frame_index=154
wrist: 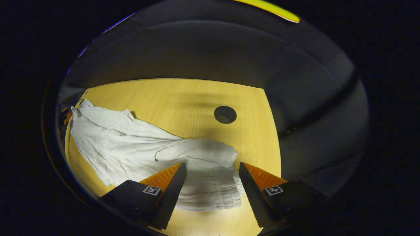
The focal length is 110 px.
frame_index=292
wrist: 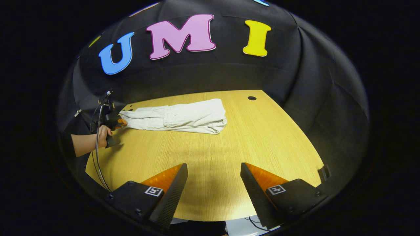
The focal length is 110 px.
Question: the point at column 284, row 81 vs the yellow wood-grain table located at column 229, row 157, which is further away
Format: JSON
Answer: {"result": "point at column 284, row 81"}

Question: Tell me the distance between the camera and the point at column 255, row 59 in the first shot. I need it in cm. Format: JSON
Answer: {"result_cm": 18.7}

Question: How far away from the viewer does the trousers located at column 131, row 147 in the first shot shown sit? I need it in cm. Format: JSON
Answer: {"result_cm": 17.7}

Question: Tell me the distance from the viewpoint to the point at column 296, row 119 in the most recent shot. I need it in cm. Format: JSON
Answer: {"result_cm": 57.8}

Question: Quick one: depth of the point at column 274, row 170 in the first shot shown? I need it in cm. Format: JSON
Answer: {"result_cm": 17.1}

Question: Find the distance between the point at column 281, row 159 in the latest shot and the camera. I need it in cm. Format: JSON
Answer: {"result_cm": 26.7}

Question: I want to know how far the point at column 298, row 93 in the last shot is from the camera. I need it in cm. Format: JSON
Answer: {"result_cm": 51.1}

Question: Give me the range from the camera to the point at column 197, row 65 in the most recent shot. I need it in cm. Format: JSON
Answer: {"result_cm": 52.2}

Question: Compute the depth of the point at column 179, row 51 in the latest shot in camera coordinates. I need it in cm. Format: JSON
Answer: {"result_cm": 42.7}

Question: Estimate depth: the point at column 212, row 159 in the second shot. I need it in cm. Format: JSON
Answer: {"result_cm": 30.9}

